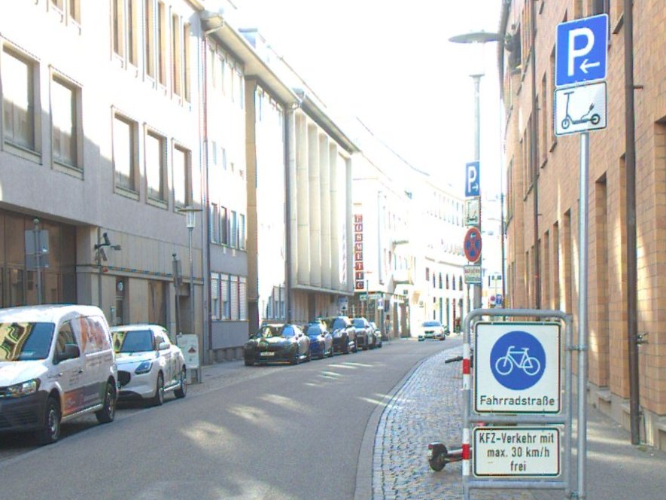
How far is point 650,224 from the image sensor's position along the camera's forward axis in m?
14.5

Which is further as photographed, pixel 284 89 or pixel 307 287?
pixel 307 287

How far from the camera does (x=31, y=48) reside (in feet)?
87.4

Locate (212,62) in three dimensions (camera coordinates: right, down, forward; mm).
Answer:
(-4479, -6576, 45236)

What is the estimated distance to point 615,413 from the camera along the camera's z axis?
58.5ft

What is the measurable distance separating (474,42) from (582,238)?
8396mm

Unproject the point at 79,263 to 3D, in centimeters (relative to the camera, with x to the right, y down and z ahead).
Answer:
(-649, 31, 3094)

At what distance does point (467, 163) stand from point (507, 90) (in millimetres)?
34051

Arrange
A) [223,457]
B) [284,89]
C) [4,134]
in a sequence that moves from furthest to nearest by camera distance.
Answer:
1. [284,89]
2. [4,134]
3. [223,457]

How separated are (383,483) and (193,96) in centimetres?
3144

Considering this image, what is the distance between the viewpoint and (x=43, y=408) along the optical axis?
51.2 feet

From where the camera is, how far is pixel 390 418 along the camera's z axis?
19016 mm

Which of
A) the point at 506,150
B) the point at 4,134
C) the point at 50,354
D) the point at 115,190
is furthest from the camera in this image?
the point at 506,150

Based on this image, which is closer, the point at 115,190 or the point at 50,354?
the point at 50,354

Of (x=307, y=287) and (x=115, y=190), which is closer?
(x=115, y=190)

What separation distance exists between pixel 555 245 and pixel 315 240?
38566 millimetres

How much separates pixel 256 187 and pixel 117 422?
34.1 metres

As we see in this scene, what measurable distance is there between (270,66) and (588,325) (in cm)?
3634

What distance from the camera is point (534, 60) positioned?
34672 millimetres

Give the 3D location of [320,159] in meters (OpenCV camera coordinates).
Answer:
(-0.70, -4.99, 70.65)

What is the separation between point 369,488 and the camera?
11.4 meters

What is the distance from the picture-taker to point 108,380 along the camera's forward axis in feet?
61.8

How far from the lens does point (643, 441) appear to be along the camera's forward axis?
14.2 metres
